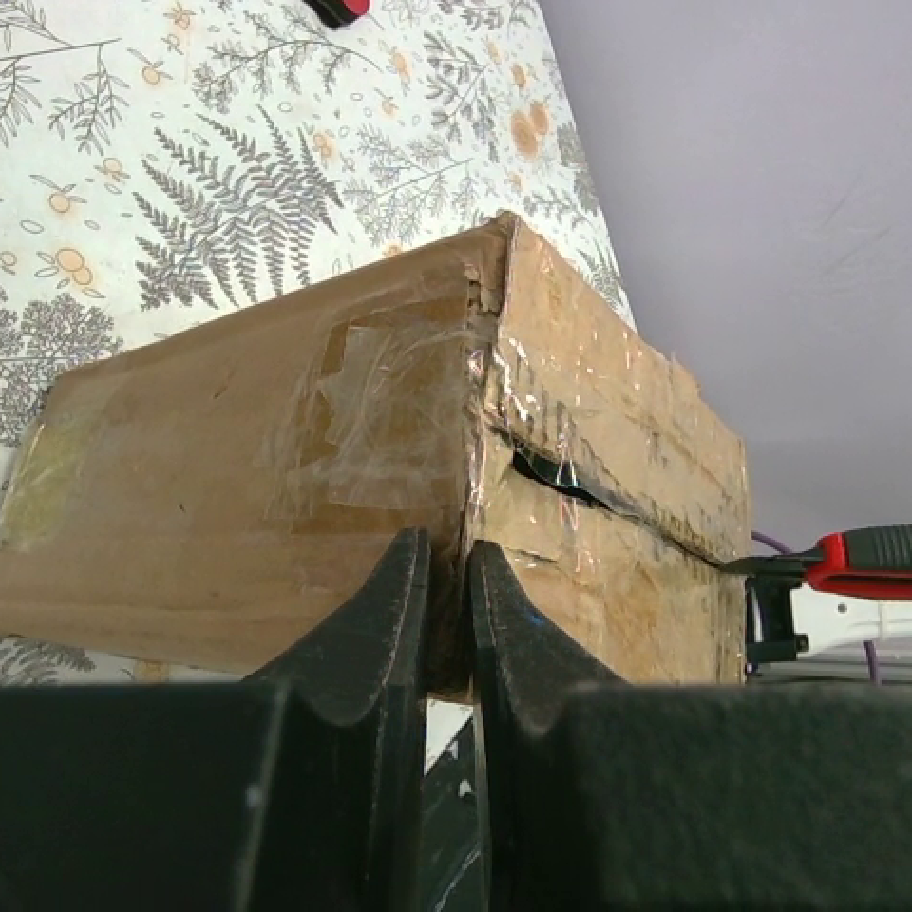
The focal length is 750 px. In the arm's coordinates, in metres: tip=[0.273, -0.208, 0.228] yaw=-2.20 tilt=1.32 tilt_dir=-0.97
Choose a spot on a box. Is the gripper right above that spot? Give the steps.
Box: pixel (213, 483)
Going straight down, the gripper lands at: (7, 604)
Gap right in the image ≈ -0.009 m (measured in the arm's xy plane; from this camera angle, the point appears right of the landing spot)
Gap up in the image ≈ 0.023 m
Image right, in the arm's axes = (cos(yaw), sin(yaw)) = (cos(-2.20), sin(-2.20)) = (-0.589, -0.808)
Image up, in the arm's axes = (-sin(yaw), cos(yaw)) = (0.808, -0.589)
Move = gap right × image right + gap up × image up = -0.009 × (-0.589, -0.808) + 0.023 × (0.808, -0.589) = (0.024, -0.006) m
New position = tip + move = (0.273, -0.208) + (0.024, -0.006) = (0.297, -0.214) m
Length of the move = √(0.024² + (-0.006)²) = 0.025 m
Lined up (within 0.02 m)? 0.025 ≥ 0.02, so no
